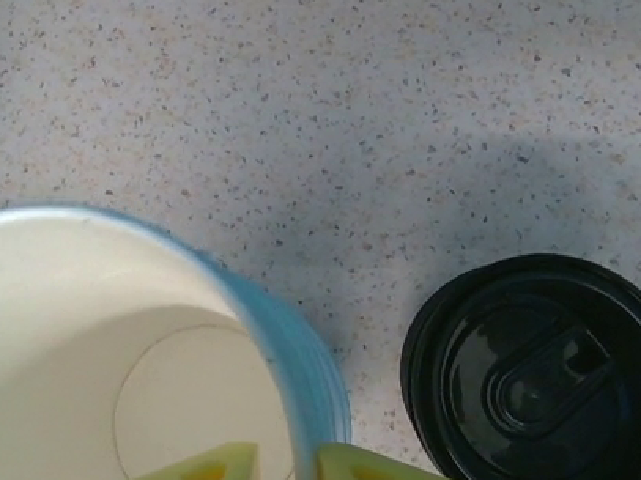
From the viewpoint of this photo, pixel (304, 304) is 28.4 cm away.
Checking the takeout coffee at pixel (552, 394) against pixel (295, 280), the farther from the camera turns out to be pixel (295, 280).
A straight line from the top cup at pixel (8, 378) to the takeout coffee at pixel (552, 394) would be 17.9 cm long.
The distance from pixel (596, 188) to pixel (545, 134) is 3.3 cm.
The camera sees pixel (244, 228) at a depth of 29.3 cm.
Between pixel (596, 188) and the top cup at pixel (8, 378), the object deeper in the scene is pixel (596, 188).
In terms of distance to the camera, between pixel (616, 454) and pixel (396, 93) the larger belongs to pixel (396, 93).
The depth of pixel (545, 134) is 28.8 cm.
